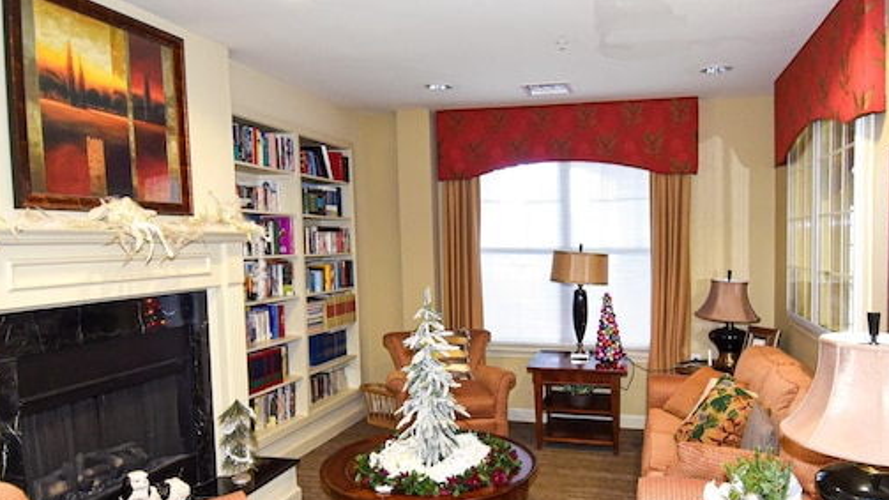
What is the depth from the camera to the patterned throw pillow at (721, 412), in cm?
323.1
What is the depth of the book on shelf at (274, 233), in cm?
531.8
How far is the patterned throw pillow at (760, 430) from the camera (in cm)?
304.3
